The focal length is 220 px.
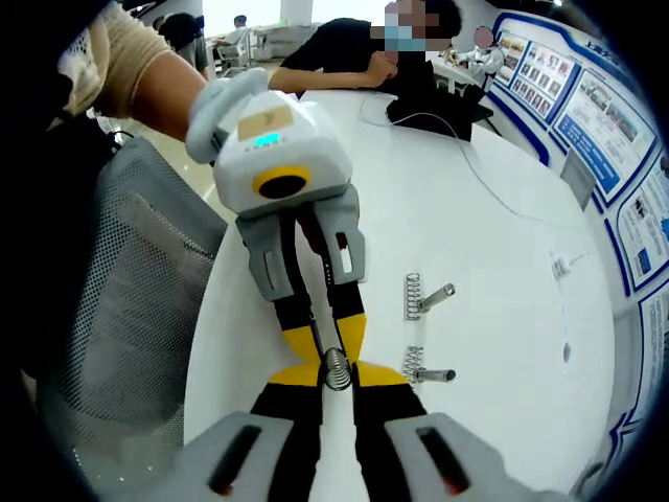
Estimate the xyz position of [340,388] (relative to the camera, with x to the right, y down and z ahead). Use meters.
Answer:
(0.001, 0.071, 0.106)

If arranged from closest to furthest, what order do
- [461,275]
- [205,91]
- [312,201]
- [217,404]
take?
[205,91] < [312,201] < [217,404] < [461,275]

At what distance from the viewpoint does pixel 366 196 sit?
0.966 ft

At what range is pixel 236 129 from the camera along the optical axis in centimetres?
7.9

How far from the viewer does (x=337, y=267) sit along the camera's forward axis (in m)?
0.14

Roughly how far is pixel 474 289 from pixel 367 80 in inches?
22.07

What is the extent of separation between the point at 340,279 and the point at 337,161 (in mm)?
75

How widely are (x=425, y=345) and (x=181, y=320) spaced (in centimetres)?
28.4

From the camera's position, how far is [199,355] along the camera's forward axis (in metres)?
0.18

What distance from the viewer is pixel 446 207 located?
12.06 inches

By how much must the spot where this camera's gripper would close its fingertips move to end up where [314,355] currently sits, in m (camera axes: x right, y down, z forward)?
(-0.021, 0.005, 0.016)

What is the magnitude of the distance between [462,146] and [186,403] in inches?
26.31

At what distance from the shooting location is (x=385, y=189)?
1.000 feet

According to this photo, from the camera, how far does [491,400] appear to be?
182 millimetres

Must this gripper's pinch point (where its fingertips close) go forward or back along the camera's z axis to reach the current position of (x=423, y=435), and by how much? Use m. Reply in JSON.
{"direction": "back", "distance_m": 0.080}

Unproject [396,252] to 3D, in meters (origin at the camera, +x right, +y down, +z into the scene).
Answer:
(0.070, -0.007, 0.259)

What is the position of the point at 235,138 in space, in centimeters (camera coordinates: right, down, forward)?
(-4.4, -5.2, 7.8)

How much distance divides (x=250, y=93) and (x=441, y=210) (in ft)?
0.97

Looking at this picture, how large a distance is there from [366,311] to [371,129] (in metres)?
0.35

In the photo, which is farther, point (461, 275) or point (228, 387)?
point (461, 275)

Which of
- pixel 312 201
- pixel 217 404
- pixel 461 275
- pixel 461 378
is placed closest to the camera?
pixel 312 201

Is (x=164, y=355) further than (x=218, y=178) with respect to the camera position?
Yes

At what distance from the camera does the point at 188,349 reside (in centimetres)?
21.5

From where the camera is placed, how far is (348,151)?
339 mm

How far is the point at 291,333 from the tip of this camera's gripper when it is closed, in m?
0.04

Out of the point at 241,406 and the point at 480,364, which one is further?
the point at 480,364

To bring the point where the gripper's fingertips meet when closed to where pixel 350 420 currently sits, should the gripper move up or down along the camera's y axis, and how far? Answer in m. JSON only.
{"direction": "down", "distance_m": 0.094}
